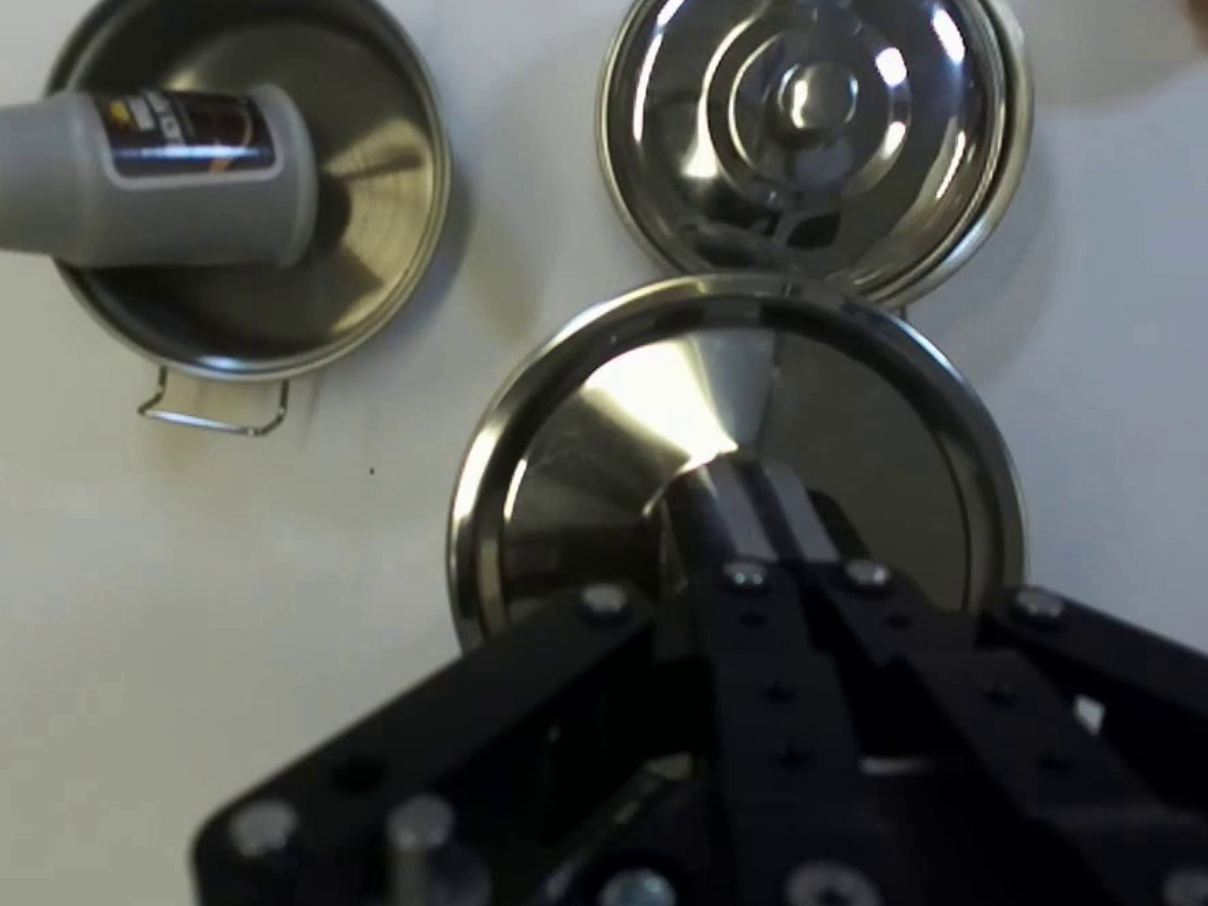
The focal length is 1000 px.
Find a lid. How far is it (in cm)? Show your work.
Location: (814, 90)
Opposite edges: (601, 117), (1031, 117)
Apparent size = 1031 − 601 = 430 px
Physical size ≈ 9.6 cm
Depth = focal length × physical size ÷ apparent size = 1000 × 9.6 ÷ 430 = 22.3 cm
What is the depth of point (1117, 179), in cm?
25.0
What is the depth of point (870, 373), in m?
0.18
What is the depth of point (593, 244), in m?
0.26
